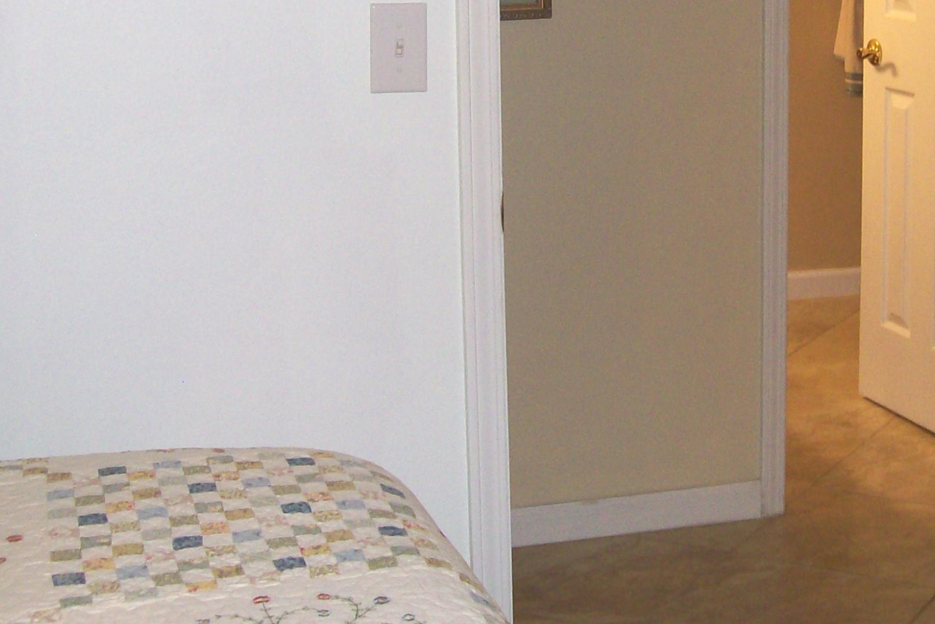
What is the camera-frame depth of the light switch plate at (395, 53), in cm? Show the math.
Edge pixels: (398, 3), (398, 92)
Physical span parallel to the image plane: about 12.2 cm
Span in pixels = 92 - 3 = 89 px
Focal length: about 1820 px
Distance from the camera = focal length * physical span / span in pixels = 1820 * 12.2 / 89 = 249.5 cm
